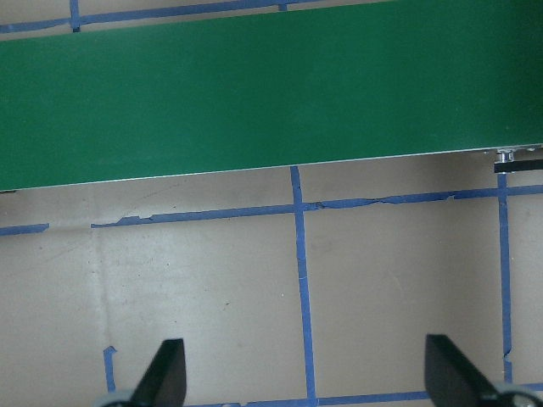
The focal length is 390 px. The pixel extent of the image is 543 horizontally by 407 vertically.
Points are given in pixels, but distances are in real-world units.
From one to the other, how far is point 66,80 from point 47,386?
384 millimetres

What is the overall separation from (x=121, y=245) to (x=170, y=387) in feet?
1.29

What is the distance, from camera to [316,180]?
47.3cm

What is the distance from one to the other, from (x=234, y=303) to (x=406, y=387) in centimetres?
23.8

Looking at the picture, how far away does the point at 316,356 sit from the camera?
0.49 m

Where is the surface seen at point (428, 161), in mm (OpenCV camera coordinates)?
(182, -49, 468)

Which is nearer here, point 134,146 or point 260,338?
point 134,146

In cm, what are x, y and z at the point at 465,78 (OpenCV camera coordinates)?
(18.7, -12.2, 38.5)

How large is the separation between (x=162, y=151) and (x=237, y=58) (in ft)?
0.39

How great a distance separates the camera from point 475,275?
475 millimetres

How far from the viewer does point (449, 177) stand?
0.47 m

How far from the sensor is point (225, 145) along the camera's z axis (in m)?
0.40

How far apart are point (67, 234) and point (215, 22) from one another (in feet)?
1.02

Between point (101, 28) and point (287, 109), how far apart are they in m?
0.26

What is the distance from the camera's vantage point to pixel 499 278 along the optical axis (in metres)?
0.47

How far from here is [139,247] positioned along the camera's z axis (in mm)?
486

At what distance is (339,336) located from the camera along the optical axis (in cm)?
48.6

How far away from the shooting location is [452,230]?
18.61 inches

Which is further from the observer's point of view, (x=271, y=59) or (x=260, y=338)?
(x=260, y=338)

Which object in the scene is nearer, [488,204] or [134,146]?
[134,146]

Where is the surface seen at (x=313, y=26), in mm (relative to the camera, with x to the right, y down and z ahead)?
(38, -174, 387)
